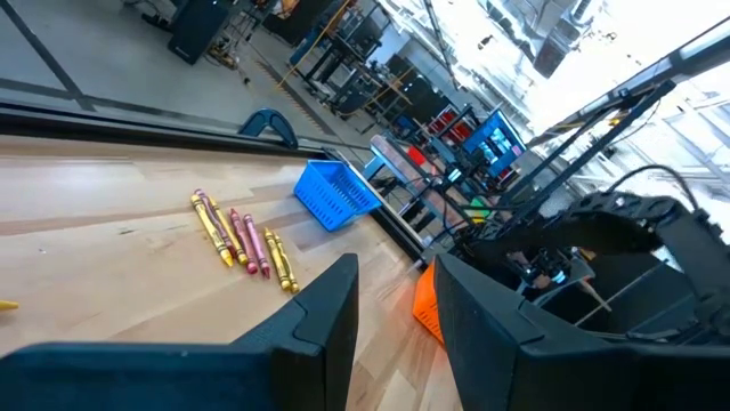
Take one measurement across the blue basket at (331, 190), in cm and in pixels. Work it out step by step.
Real size: about 10.5 cm
Edges: (307, 165), (355, 217)
Size in the image = sqrt((355 - 307)^2 + (217 - 165)^2) = 71 px
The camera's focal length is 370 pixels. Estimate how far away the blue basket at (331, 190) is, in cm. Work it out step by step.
Distance from the camera = focal length * real size / size in the image = 370 * 10.5 / 71 = 54.7 cm
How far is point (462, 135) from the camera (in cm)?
321.5
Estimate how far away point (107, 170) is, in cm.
32.9
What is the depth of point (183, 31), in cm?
297.6
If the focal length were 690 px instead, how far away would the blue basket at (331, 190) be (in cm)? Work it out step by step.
Distance from the camera = focal length * real size / size in the image = 690 * 10.5 / 71 = 102.0 cm
